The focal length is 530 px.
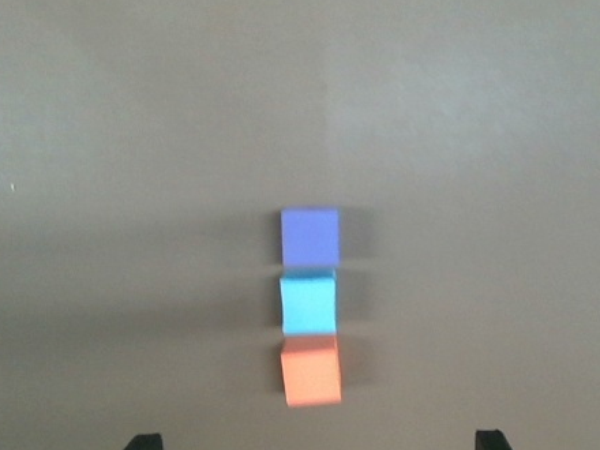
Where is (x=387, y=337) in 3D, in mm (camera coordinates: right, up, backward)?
(110, -140, -645)

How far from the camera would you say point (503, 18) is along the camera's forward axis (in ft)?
1.903

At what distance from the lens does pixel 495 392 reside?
64.4 cm

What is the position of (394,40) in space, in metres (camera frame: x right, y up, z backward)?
(0.108, 0.208, -0.594)

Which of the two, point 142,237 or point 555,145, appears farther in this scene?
point 142,237

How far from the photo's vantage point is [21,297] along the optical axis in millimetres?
676

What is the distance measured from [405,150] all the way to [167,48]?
0.293 m

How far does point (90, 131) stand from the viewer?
2.097 feet

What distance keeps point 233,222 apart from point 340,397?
24.1 centimetres

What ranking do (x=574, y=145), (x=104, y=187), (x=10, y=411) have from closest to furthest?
(x=574, y=145) → (x=104, y=187) → (x=10, y=411)

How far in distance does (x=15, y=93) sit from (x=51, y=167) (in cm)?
8.9

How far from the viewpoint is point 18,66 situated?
0.635 m

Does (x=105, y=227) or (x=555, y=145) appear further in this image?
(x=105, y=227)

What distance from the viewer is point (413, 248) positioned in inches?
24.67

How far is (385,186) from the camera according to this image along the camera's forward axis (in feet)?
2.031

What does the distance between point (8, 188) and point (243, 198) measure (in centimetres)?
27.6

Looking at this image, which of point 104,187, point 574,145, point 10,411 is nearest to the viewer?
point 574,145

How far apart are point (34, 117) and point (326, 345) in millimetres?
427

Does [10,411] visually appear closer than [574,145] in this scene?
No

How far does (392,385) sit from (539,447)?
21.6 centimetres

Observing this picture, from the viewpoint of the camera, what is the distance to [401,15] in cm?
59.0

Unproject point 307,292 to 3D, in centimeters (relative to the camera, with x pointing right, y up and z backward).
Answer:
(0.9, -7.5, -58.8)

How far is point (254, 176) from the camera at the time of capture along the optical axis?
0.631m
